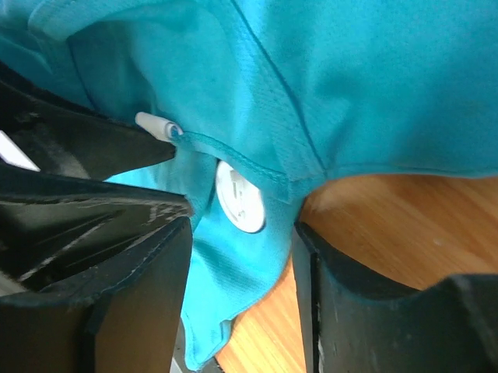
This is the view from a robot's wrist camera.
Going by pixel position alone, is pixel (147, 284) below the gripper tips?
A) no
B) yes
B
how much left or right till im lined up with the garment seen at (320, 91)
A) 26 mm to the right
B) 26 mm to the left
A
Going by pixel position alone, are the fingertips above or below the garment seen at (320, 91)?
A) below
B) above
A
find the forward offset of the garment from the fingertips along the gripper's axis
6 mm.
